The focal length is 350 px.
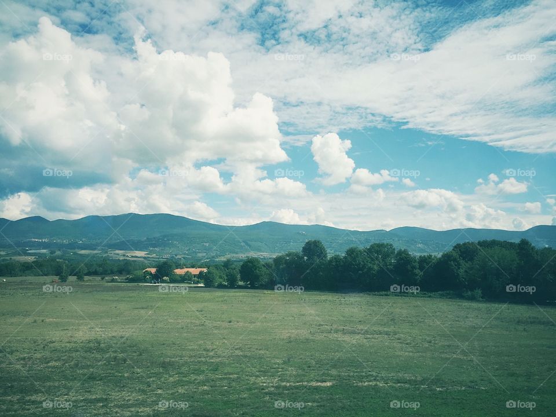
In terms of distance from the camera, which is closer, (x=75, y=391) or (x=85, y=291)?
(x=75, y=391)

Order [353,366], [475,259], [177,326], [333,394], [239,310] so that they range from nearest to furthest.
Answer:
1. [333,394]
2. [353,366]
3. [177,326]
4. [239,310]
5. [475,259]

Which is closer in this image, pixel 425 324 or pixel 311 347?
pixel 311 347

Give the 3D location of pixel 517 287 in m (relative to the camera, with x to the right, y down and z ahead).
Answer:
(38.31, 12.65, 55.91)

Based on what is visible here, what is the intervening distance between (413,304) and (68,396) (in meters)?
44.2

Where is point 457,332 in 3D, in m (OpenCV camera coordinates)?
(14.50, 9.97, 28.17)

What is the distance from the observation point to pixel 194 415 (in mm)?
12836

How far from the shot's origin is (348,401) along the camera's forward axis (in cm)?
1413

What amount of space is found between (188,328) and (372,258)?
2225 inches

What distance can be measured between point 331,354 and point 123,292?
55336 mm

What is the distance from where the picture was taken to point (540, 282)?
174 ft

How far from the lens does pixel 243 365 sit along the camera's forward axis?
18.8 metres

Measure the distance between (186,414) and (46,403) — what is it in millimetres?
5757

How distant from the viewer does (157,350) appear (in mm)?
21641

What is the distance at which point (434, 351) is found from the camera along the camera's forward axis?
2186cm

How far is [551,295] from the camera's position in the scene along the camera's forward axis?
5188 cm

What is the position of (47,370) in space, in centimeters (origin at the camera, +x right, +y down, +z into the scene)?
(-1163, 821, 1766)

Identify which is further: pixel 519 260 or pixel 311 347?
pixel 519 260

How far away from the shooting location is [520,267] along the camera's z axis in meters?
56.5

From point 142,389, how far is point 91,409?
2.34m

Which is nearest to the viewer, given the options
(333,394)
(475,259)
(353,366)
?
(333,394)

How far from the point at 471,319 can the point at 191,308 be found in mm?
31033

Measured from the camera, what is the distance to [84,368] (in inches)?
714
